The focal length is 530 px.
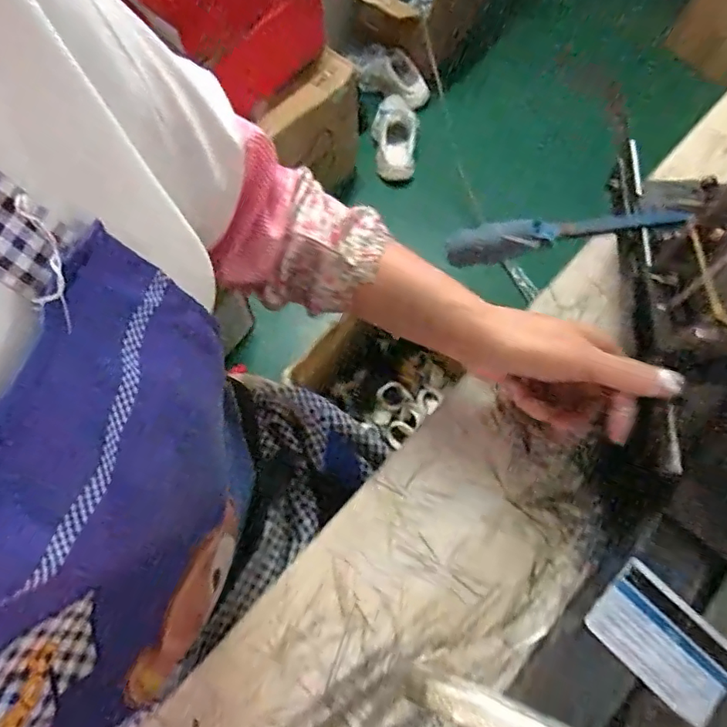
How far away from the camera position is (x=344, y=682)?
1.178ft

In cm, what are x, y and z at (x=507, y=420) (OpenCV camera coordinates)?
(11.3, 4.6, 41.9)

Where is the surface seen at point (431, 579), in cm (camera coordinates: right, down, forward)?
(4.9, 15.6, 38.2)

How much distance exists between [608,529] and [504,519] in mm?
73

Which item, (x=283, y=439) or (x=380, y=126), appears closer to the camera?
(x=283, y=439)

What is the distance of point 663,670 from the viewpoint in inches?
12.49

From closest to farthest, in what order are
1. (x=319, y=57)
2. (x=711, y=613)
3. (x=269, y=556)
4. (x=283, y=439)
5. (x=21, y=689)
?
(x=21, y=689) < (x=711, y=613) < (x=269, y=556) < (x=283, y=439) < (x=319, y=57)

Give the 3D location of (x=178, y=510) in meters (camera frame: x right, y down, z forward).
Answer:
(-0.091, 0.072, 0.260)

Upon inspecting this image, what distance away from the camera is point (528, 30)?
1.150 metres

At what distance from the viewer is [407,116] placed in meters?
1.288

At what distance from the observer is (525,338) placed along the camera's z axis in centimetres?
34.0

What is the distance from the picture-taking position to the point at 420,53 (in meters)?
1.314

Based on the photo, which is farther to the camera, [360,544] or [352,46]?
[352,46]

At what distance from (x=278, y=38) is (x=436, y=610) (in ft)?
3.506

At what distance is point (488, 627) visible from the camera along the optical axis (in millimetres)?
369

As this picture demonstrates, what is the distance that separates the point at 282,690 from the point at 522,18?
4.232ft

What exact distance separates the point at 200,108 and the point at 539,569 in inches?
14.55

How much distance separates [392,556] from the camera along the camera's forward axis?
0.388m

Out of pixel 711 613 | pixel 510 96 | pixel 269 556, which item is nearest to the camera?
pixel 711 613

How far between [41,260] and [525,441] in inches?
13.63

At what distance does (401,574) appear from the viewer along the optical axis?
383 mm

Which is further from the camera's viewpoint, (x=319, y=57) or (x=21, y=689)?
(x=319, y=57)

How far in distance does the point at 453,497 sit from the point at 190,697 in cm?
22.9
